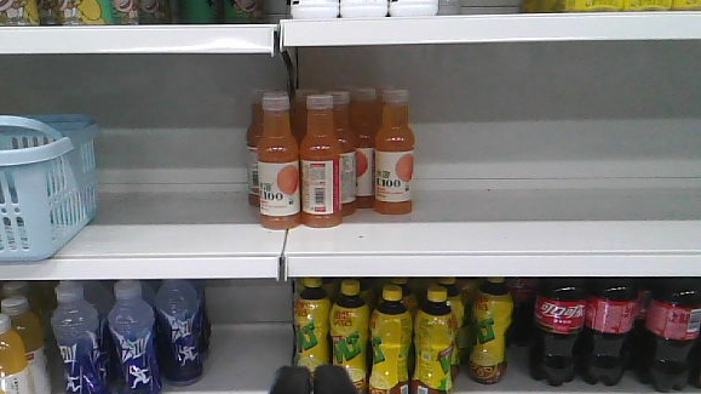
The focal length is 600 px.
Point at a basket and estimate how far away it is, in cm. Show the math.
Position in the image: (11, 181)
Opposite edges: (12, 116), (12, 261)
Size in the image = 261 - 116 = 145 px
Real size ≈ 19.0 cm
Depth = focal length × real size / size in the image = 600 × 19.0 / 145 = 78.6 cm
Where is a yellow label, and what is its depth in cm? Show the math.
Position in the image: (311, 312)
Opposite edges: (296, 333), (327, 333)
Size in the image = 327 - 296 = 31 px
Real size ≈ 5.4 cm
Depth = focal length × real size / size in the image = 600 × 5.4 / 31 = 104.5 cm
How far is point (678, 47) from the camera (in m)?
1.038
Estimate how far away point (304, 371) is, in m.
0.112
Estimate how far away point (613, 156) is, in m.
1.107
